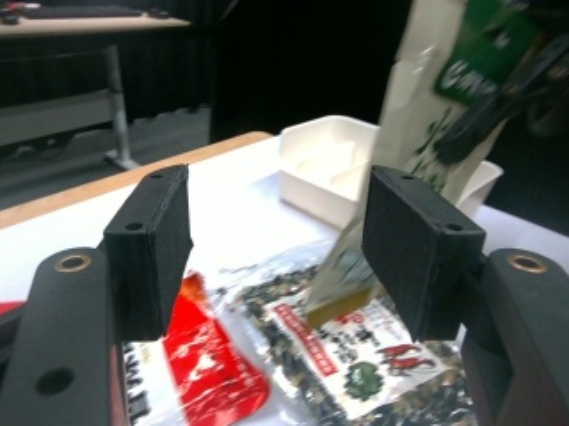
Input: The tray near [322, 164] and the raised packet near [420, 80]: which of them is farther from the lens?
[1] the raised packet [2] the tray
Output: [2] the tray
Input: Depth-wise, the spot at pixel [304, 276] or the spot at pixel [196, 48]: which comes first?
[1] the spot at pixel [196, 48] [2] the spot at pixel [304, 276]
Output: [2] the spot at pixel [304, 276]
Input: Find the distance between the raised packet near [420, 80] and the tray near [322, 164].
[1] 21.3 centimeters [2] 33.4 centimeters
Output: [2] 33.4 centimeters
Input: Report the depth value at the spot at pixel [196, 263].
[1] 19.5 centimeters [2] 39.9 centimeters
Output: [2] 39.9 centimeters
Input: Is it more than 370 centimeters from the camera to the spot at pixel [169, 107]?
[1] Yes [2] No
Output: [2] No
Input: From the spot at pixel [169, 107], how far is the spot at pixel [392, 178]?
[1] 67.9 centimeters [2] 268.8 centimeters [3] 135.1 centimeters [4] 534.7 centimeters
Output: [2] 268.8 centimeters
Input: How much further away from here is the spot at pixel [150, 57] than the spot at pixel [392, 178]?
[1] 220.6 centimeters [2] 101.3 centimeters
Output: [1] 220.6 centimeters
Input: Does the gap between the lens and the spot at pixel [63, 164] exceed 100 centimeters?
[1] Yes [2] No
Output: [1] Yes
